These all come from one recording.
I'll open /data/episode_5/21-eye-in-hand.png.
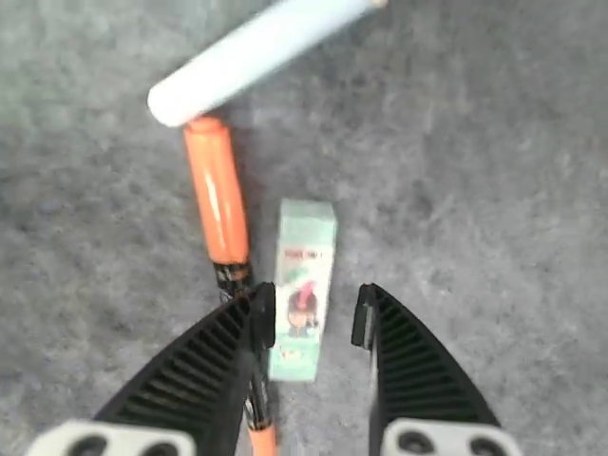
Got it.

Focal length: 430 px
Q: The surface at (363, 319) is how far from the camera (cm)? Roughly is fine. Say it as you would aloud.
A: Twelve centimetres.
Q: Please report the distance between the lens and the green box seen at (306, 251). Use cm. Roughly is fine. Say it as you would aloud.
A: Thirteen centimetres.
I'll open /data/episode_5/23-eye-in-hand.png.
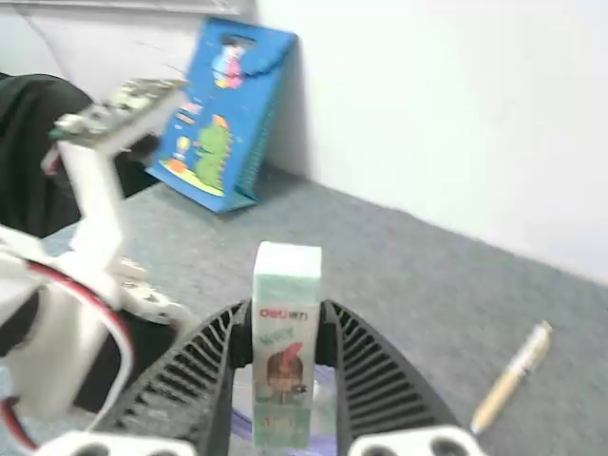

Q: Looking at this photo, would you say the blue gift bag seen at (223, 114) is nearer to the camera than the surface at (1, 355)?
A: No.
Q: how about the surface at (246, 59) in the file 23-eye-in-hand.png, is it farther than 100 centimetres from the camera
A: No.
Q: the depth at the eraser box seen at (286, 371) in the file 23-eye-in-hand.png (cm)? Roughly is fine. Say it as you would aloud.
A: Twelve centimetres.
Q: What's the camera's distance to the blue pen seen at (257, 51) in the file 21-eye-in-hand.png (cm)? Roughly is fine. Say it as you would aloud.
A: Eleven centimetres.
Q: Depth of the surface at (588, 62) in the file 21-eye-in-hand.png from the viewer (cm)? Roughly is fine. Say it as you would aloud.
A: Twelve centimetres.
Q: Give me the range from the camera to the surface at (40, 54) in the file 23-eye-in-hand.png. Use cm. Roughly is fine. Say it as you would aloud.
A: One hundred twelve centimetres.
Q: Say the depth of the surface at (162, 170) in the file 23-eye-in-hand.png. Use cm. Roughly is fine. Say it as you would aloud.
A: Sixty-nine centimetres.
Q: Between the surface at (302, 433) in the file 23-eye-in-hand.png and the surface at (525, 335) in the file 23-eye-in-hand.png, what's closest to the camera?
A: The surface at (302, 433) in the file 23-eye-in-hand.png.
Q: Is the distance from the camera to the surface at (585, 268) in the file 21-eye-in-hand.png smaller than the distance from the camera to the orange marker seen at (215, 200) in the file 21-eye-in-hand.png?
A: No.
